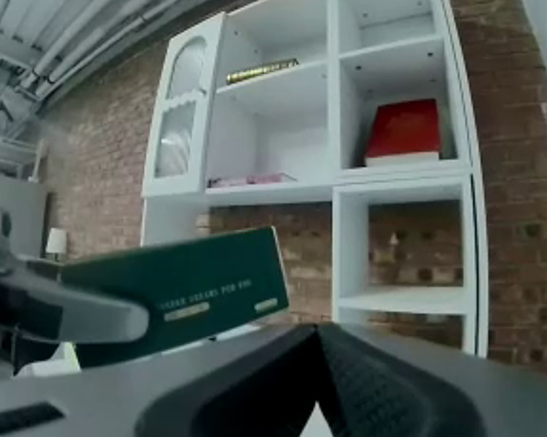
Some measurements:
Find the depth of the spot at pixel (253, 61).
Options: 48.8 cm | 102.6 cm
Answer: 102.6 cm
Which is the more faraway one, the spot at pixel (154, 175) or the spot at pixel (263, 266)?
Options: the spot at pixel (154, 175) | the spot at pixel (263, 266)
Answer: the spot at pixel (154, 175)
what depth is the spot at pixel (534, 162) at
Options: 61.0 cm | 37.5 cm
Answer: 61.0 cm
